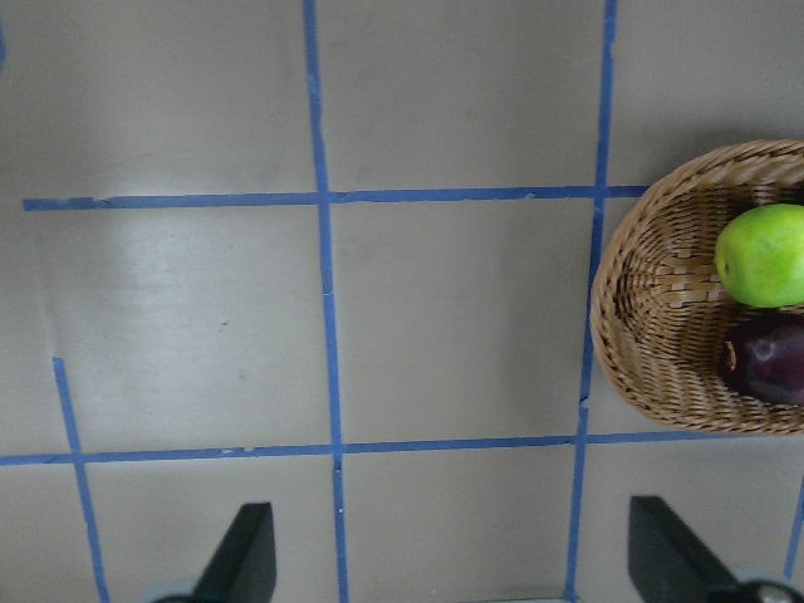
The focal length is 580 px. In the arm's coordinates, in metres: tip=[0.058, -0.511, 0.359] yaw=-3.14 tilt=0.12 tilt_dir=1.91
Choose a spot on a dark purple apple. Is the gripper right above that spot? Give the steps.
Dark purple apple: pixel (763, 348)
Spot straight below the gripper: (402, 277)
Offset right in the image ≈ 0.295 m
Offset up in the image ≈ -0.056 m
Image right, in the arm's axes = (cos(yaw), sin(yaw)) = (cos(-3.14), sin(-3.14)) = (-1.000, -0.002)
Image up, in the arm's axes = (-sin(yaw), cos(yaw)) = (0.002, -1.000)
Move = offset right * image right + offset up * image up = 0.295 * (-1.000, -0.002) + (-0.056) * (0.002, -1.000) = (-0.295, 0.055) m
Target = tip + move = (0.058, -0.511) + (-0.295, 0.055) = (-0.237, -0.456) m
Length of the move = sqrt((-0.295)^2 + 0.055^2) = 0.300 m
Lined up (within 0.02 m)? 0.300 >= 0.02, so no
